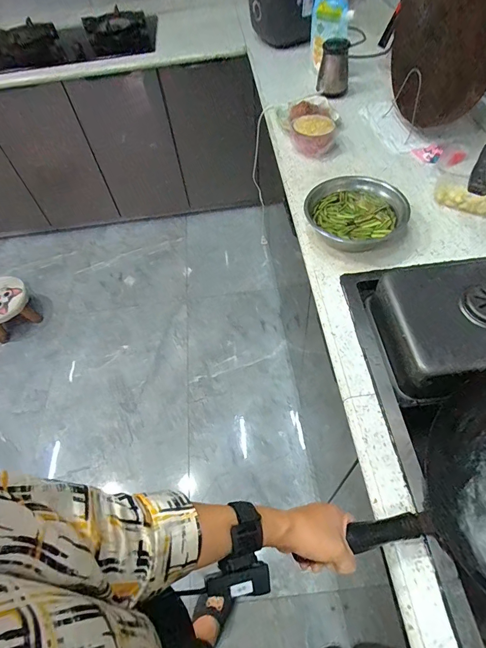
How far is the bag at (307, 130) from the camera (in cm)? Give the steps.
Endpoints: (289, 102), (326, 155)
Actual size: about 19.2 cm
Size in the image = sqrt((326 - 289)^2 + (155 - 102)^2) = 65 px
Focal length: about 360 px
Depth = focal length * actual size / size in the image = 360 * 19.2 / 65 = 106.3 cm
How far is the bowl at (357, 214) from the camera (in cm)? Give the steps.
Endpoints: (304, 213), (410, 213)
Actual size: about 24.0 cm
Size in the image = 410 - 304 = 106 px
Depth = focal length * actual size / size in the image = 360 * 24.0 / 106 = 81.5 cm
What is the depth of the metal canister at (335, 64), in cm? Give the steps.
Endpoints: (334, 38), (331, 98)
Actual size: about 20.0 cm
Size in the image = sqrt((334 - 331)^2 + (98 - 38)^2) = 60 px
Depth = focal length * actual size / size in the image = 360 * 20.0 / 60 = 120.0 cm
